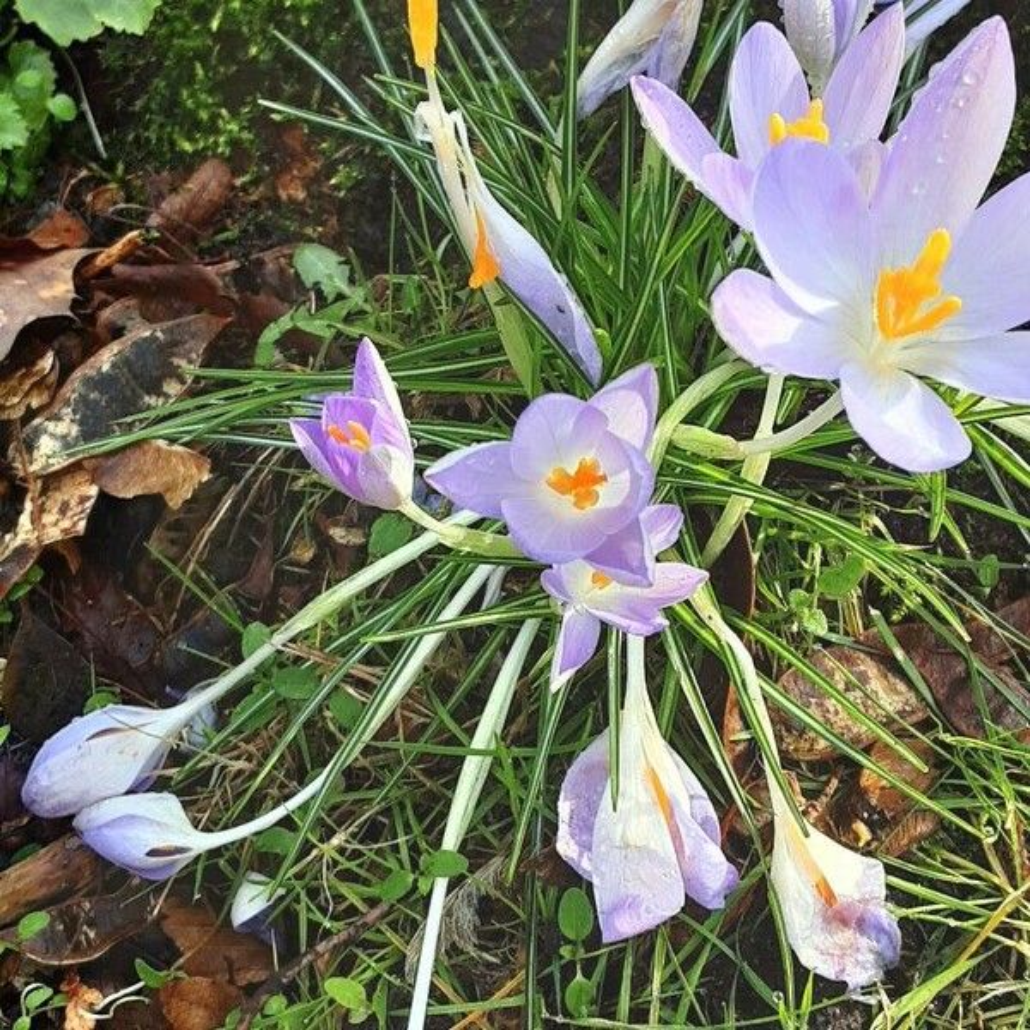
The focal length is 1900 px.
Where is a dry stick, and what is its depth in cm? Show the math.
Pixel: (309, 960)
Endpoints: (237, 1023), (388, 902)
Size in pixels = sqrt((388 - 237)**2 + (1023 - 902)**2) = 193 px
Actual size ~ 4.9 cm
Depth = focal length * actual size / size in pixels = 1900 * 4.9 / 193 = 48.2 cm
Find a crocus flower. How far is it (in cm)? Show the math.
Pixel: (642, 823)
Endpoints: (629, 641), (656, 922)
Size in pixels = sqrt((656 - 629)**2 + (922 - 641)**2) = 282 px
Actual size ~ 6.0 cm
Depth = focal length * actual size / size in pixels = 1900 * 6.0 / 282 = 40.4 cm
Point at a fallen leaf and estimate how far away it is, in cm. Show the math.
Pixel: (117, 388)
Endpoints: (16, 462), (222, 318)
Size in pixels = sqrt((222 - 16)**2 + (462 - 318)**2) = 251 px
Actual size ~ 6.9 cm
Depth = focal length * actual size / size in pixels = 1900 * 6.9 / 251 = 52.2 cm
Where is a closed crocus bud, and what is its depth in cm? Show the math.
Pixel: (102, 757)
Endpoints: (23, 800), (196, 704)
Size in pixels = sqrt((196 - 23)**2 + (800 - 704)**2) = 198 px
Actual size ~ 4.6 cm
Depth = focal length * actual size / size in pixels = 1900 * 4.6 / 198 = 44.1 cm
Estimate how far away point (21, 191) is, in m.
0.553
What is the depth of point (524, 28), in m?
0.527
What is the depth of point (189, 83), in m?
0.548
